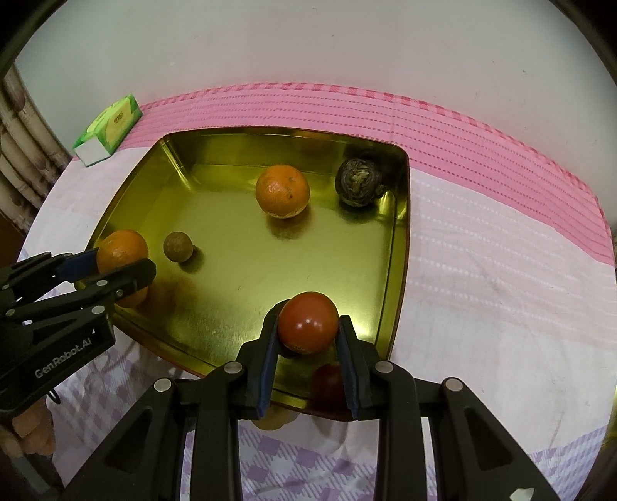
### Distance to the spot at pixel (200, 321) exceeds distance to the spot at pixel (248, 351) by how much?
0.066 meters

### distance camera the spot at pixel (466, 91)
0.208 meters

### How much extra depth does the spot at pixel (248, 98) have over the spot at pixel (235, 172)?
0.068 meters

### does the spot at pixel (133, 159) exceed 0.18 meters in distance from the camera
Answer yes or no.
yes

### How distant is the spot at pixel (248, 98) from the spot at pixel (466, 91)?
0.316 meters

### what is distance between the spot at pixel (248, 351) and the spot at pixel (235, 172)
0.180 meters

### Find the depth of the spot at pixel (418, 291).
0.155 meters

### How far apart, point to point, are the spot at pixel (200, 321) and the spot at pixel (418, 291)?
0.159 meters

